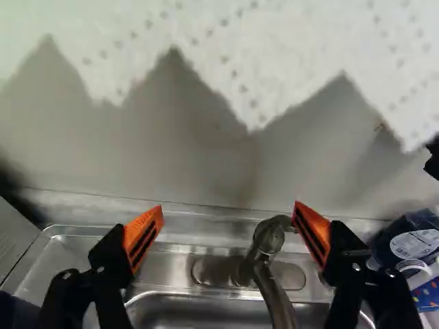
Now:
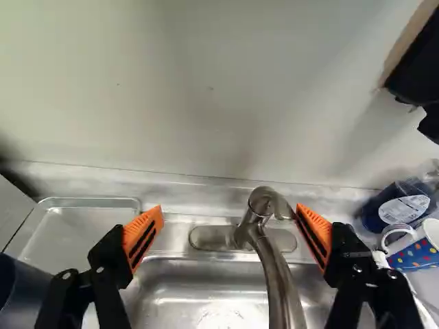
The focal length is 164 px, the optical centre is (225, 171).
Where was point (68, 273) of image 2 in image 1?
on the gripper
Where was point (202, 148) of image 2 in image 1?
[206, 179]
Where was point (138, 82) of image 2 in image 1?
[148, 121]
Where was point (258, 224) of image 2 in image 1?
[265, 262]
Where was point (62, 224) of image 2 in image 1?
[64, 253]
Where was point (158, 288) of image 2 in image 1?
[157, 326]
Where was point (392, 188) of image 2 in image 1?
[402, 220]
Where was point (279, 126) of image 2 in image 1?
[283, 160]
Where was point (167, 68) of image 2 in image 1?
[175, 110]
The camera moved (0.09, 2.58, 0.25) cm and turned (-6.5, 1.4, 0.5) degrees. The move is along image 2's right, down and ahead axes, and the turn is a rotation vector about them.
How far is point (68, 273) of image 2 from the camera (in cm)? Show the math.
In image 1: it moves with the camera, so can't triangulate
Depth ~ 10.1 cm
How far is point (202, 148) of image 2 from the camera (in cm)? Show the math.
In image 1: (206, 179)
Lens distortion: small
With the camera's turn undone = (206, 179) rotated by (6.5, -1.4, -0.5) degrees = (202, 161)
Shift in y = 161 - 148 = 13 px
Pixels from centre = 161 - 171 = -10 px
Depth = (focal length * move down - pixels from centre * move ahead) / shift = (164 * 2.58 - (-10) * 0.25) / 13 = (423.12 - (-2.5)) / 13 = 425.62 / 13 = 32.7 cm
